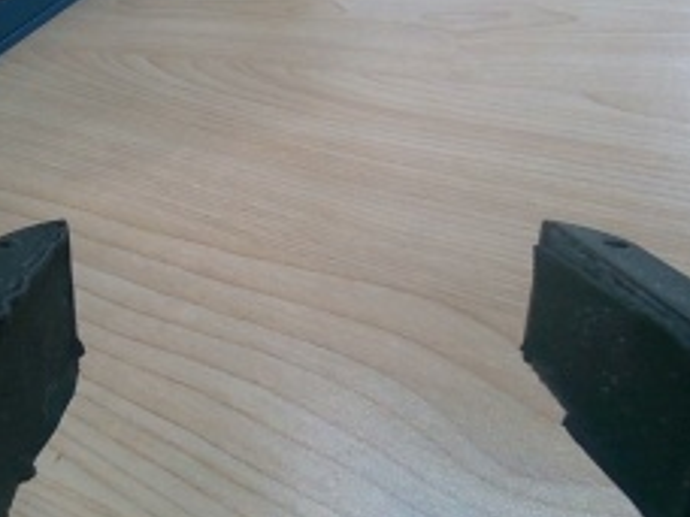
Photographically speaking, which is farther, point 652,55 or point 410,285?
point 652,55

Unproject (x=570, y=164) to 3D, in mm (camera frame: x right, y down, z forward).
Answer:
(66, -28, 207)

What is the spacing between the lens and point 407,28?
28.3 centimetres

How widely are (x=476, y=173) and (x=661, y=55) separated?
0.08 m

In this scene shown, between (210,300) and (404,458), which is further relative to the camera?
(210,300)

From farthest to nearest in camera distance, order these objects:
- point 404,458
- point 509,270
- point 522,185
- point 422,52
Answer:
point 422,52 > point 522,185 > point 509,270 > point 404,458

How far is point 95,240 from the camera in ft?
0.72

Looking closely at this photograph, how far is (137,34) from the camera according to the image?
13.18 inches

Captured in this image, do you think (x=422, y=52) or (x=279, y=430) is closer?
(x=279, y=430)

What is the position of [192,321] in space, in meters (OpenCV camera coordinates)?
(-0.044, 0.018, 0.187)

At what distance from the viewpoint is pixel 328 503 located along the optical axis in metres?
0.14

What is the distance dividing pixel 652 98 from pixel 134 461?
19.0 centimetres

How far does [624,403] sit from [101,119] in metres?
0.25

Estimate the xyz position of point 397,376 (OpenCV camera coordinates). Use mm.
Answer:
(12, 28, 165)

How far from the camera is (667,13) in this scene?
10.01 inches

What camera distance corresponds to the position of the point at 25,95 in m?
0.31

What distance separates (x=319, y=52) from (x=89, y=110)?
10.8 cm

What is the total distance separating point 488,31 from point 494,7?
0.75 inches

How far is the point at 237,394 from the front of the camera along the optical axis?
0.17 metres

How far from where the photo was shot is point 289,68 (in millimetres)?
279

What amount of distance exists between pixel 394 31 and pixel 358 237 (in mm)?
125

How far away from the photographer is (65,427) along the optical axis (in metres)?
0.17

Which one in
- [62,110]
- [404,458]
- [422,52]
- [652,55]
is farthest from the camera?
[62,110]
